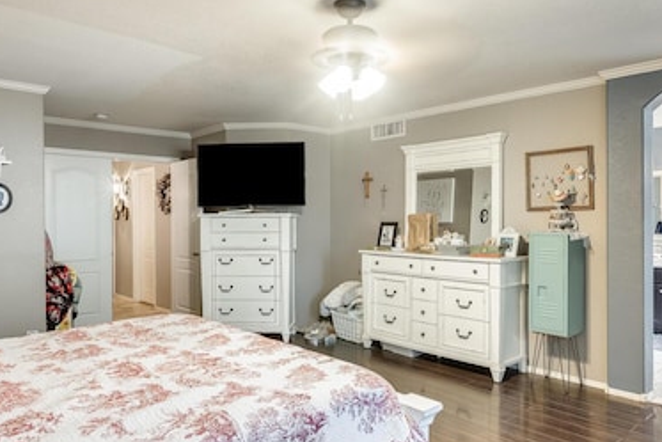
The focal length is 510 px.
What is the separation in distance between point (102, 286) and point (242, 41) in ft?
12.4

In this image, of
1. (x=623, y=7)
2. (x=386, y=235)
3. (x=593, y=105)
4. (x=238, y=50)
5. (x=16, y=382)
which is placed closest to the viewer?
(x=16, y=382)

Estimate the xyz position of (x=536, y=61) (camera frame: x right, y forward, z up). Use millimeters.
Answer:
(1394, 3414, 1080)

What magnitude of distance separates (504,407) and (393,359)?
4.35ft

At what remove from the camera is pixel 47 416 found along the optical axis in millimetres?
1616

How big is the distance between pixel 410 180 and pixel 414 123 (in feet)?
1.88

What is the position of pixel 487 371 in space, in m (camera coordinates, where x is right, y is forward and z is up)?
(1.31, 4.24, -1.26)

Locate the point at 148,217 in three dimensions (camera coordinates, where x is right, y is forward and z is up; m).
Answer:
(-2.69, 7.63, 0.06)

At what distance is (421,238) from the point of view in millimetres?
4765

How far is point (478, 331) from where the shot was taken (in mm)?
4070

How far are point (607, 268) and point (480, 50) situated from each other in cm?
187

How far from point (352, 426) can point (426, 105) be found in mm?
3655

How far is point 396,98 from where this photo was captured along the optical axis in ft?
15.0

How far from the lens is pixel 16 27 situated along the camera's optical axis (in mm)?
2867

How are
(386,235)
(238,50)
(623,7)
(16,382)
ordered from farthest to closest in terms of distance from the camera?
(386,235)
(238,50)
(623,7)
(16,382)

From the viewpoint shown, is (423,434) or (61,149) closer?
(423,434)

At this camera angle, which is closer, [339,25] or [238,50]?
[339,25]

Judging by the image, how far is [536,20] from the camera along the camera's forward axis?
270 cm

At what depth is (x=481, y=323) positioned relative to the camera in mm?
4041

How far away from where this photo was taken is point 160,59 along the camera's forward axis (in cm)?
344

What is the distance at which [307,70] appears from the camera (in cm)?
370

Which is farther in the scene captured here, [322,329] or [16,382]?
[322,329]

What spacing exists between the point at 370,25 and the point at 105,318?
14.9ft
